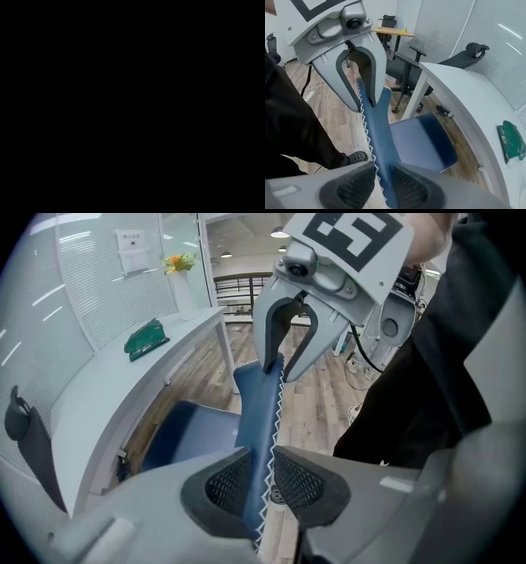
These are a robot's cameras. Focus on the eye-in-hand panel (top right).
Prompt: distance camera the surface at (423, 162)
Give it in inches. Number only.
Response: 16.9

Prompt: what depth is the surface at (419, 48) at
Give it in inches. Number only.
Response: 71.1

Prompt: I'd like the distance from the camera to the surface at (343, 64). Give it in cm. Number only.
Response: 174.2

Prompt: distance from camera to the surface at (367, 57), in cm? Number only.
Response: 12.8

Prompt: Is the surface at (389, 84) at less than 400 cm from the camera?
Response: yes

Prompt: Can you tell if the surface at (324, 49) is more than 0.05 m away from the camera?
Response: yes

